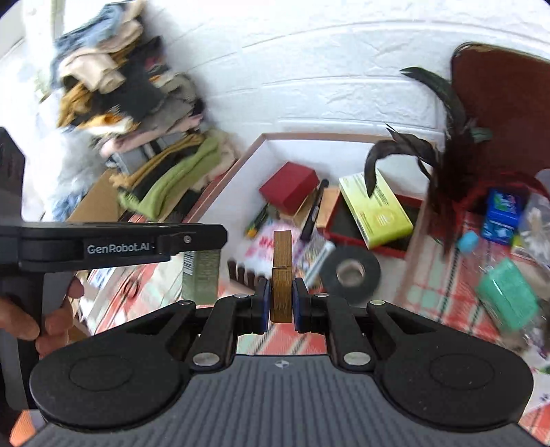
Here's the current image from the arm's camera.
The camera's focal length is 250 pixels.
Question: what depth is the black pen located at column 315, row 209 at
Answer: 41.7 cm.

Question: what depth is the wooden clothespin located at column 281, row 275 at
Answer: 13.9 cm.

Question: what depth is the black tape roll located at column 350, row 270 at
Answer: 32.2 cm.

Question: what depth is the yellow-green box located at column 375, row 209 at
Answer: 33.6 cm.

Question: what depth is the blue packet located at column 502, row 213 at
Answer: 24.4 cm.

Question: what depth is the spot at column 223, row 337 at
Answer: 6.6 cm.

